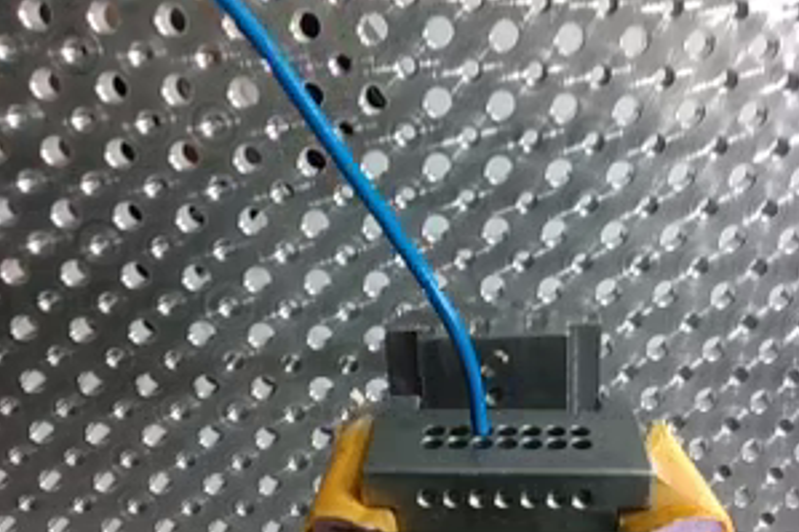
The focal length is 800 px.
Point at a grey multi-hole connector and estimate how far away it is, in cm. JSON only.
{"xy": [549, 477], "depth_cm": 11.4}
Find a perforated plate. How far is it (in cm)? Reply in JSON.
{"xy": [741, 172], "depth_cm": 26.7}
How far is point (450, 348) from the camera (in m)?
0.145
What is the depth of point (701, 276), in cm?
27.7
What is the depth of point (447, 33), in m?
0.246
